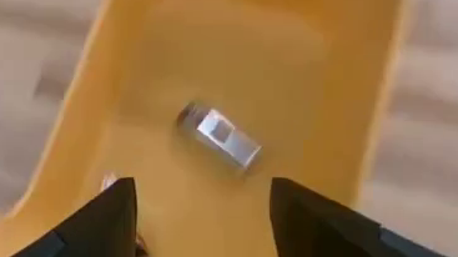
(1) What is the projected distance from the fingertips to the silvery battery at pixel <204, 122> along the approach direction?
Solution: About 13.4 centimeters, forward only.
